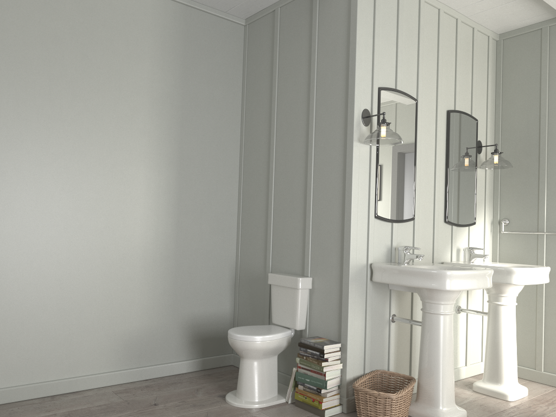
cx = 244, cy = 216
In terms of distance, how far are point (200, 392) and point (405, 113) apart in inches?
90.6

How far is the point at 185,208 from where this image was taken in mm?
3573

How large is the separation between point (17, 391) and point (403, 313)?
249 centimetres

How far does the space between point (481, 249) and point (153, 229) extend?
238 centimetres

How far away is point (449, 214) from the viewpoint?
11.6 feet

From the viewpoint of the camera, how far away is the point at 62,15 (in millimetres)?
3040

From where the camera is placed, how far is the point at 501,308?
10.9 feet

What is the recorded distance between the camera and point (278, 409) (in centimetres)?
290

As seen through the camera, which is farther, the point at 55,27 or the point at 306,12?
the point at 306,12

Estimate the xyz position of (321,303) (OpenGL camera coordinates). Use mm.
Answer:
(493, -565, -3088)

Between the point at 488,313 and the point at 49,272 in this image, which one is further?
the point at 488,313

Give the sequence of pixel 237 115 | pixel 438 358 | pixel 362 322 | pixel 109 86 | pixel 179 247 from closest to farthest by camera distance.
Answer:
pixel 438 358, pixel 362 322, pixel 109 86, pixel 179 247, pixel 237 115

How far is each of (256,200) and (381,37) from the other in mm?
1429

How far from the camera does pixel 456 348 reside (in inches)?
143

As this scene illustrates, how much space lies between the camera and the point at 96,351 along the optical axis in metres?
3.17

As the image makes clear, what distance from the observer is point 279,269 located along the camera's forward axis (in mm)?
3425

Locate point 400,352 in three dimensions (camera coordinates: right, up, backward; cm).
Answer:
(104, -91, -321)

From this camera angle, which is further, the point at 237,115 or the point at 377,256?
the point at 237,115

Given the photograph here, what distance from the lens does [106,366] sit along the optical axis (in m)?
3.21

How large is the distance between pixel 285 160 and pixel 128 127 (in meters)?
1.12

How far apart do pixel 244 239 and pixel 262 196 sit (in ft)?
1.30

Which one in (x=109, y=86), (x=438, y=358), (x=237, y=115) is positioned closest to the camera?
(x=438, y=358)

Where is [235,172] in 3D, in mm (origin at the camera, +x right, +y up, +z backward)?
(-68, 345, -3847)
